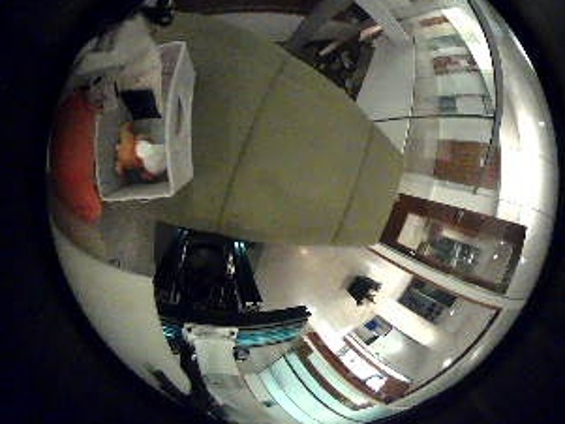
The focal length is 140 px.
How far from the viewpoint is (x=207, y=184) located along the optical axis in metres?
0.421

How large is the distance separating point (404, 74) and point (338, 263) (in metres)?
4.010

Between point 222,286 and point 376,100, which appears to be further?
point 376,100

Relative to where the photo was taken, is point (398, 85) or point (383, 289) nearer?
point (398, 85)

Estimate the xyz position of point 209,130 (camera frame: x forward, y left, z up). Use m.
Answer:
(0.356, 0.233, 0.233)

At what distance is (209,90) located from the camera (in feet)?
0.990

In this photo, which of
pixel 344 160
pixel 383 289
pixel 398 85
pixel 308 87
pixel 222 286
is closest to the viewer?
pixel 308 87

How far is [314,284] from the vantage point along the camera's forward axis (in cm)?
159.4

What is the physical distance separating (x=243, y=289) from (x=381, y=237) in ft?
6.823

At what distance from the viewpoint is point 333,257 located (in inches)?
61.35

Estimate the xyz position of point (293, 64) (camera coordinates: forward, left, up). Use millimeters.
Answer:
(336, -24, 540)

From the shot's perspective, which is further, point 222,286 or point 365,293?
point 365,293

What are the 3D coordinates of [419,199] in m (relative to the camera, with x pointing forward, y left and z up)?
(1.359, -1.830, 0.049)

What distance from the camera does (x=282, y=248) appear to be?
1.223 meters

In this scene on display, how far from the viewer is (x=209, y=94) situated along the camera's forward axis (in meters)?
0.307

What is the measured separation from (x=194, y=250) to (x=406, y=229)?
301.8 centimetres

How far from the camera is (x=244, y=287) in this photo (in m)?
0.408

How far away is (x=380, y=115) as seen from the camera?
1940 millimetres

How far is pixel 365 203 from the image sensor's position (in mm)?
746

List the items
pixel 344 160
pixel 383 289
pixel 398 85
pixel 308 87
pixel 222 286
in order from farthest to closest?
pixel 383 289, pixel 398 85, pixel 222 286, pixel 344 160, pixel 308 87

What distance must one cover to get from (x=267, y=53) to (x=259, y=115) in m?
0.254

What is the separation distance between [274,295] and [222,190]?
136.4cm

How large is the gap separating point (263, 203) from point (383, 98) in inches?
136.46
